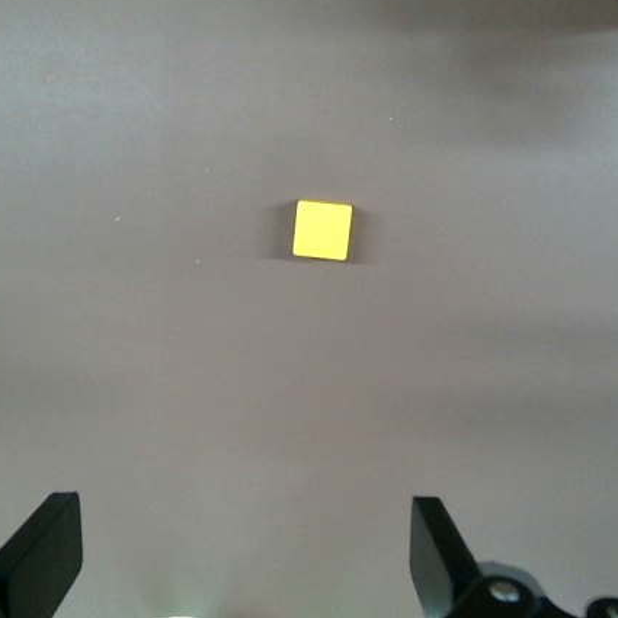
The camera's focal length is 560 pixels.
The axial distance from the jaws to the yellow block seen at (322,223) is 14.0 in.
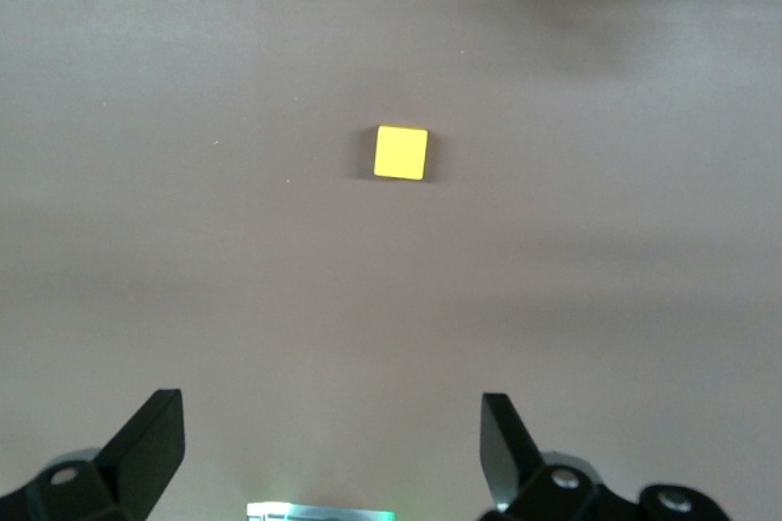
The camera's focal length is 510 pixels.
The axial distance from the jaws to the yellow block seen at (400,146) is 14.0 in.
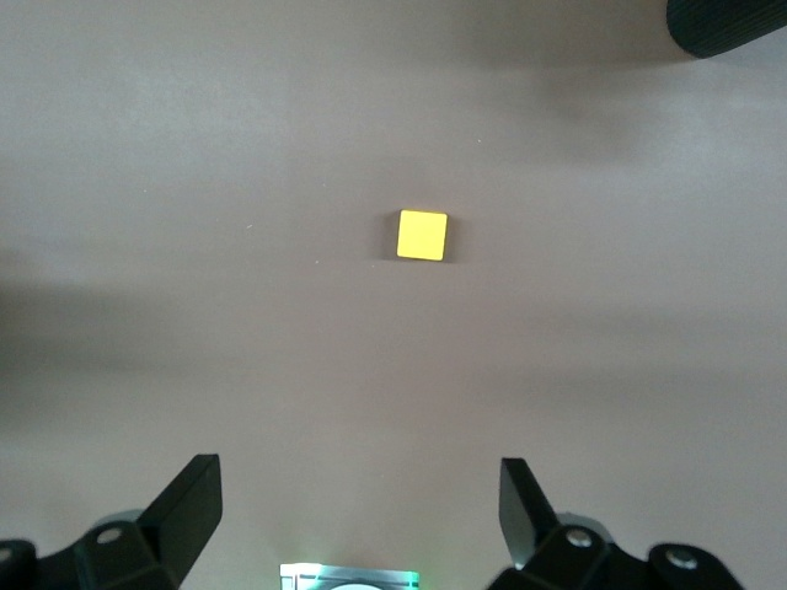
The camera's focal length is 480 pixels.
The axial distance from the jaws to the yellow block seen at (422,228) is 14.0 in.
